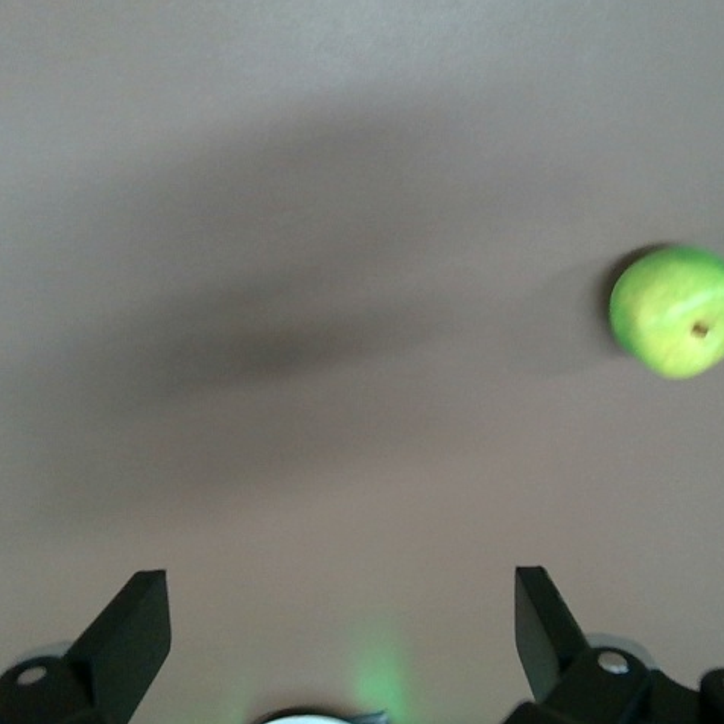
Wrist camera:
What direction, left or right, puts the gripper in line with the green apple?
Right.

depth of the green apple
35.0 centimetres.

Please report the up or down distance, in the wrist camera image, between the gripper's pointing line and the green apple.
Up 7.1 centimetres.

